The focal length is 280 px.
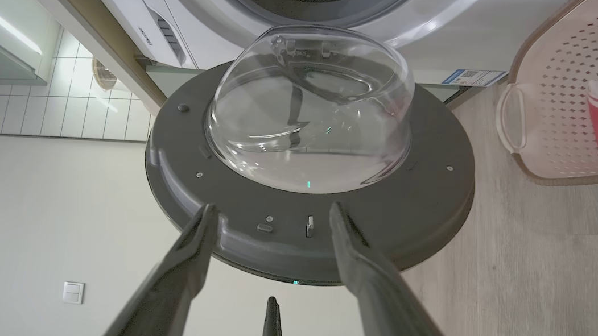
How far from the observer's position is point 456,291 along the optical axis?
83.0cm

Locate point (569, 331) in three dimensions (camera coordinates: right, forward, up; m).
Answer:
(0.467, 0.494, -0.281)

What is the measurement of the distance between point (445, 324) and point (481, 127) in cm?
58.2

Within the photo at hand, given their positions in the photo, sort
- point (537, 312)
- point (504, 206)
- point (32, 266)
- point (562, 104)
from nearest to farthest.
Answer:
point (562, 104)
point (537, 312)
point (504, 206)
point (32, 266)

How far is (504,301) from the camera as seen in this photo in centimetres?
65.4

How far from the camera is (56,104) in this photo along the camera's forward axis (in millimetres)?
1274

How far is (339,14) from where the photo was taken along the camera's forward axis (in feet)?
1.72

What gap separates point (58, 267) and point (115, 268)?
278 millimetres

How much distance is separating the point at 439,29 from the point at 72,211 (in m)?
1.59

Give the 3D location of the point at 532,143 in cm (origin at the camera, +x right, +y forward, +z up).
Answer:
(36.8, 46.4, 3.9)

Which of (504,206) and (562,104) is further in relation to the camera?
(504,206)

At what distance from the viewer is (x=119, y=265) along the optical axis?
4.003ft

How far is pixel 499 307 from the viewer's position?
2.189ft

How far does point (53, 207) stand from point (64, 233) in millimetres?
141

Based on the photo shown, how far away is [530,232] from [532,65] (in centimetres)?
34.2

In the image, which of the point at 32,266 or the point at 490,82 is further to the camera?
the point at 32,266

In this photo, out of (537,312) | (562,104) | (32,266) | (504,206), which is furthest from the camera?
(32,266)

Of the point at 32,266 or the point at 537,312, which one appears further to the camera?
the point at 32,266

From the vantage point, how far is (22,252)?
1.17 m

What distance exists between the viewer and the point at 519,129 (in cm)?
46.6

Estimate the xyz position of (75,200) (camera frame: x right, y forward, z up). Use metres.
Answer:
(-1.080, 1.228, -0.162)

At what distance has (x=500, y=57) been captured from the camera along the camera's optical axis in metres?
0.65

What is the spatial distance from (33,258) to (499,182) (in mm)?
1847
